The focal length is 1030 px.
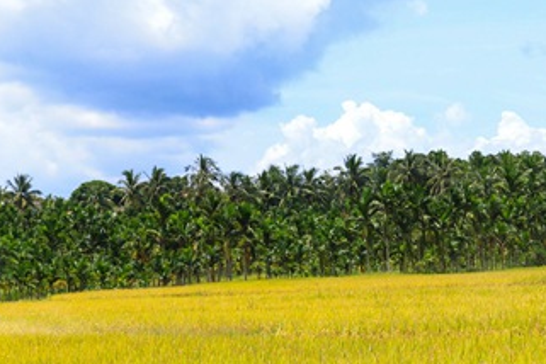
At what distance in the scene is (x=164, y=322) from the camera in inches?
1052

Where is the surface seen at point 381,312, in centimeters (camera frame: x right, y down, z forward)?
(272, 321, 2561)

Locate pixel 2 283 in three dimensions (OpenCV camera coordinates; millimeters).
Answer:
(-19557, 7263, 77845)

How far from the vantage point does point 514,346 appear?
1293 cm

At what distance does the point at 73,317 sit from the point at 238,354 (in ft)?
64.1

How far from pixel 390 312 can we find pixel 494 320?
504 centimetres

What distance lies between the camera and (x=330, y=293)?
1654 inches

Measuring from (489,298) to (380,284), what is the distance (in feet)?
68.5

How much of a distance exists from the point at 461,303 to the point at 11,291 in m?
59.9

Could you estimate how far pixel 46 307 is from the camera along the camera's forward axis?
144 feet

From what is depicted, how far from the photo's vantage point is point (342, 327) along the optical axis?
21373mm

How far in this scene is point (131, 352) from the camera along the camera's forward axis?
1532 centimetres

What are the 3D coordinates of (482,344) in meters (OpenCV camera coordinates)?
(2.75, 2.13, 13.47)

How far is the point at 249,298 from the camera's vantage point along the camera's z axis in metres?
40.6

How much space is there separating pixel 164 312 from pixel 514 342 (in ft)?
63.6

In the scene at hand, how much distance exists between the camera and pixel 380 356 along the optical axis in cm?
1170

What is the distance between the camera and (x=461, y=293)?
120 feet
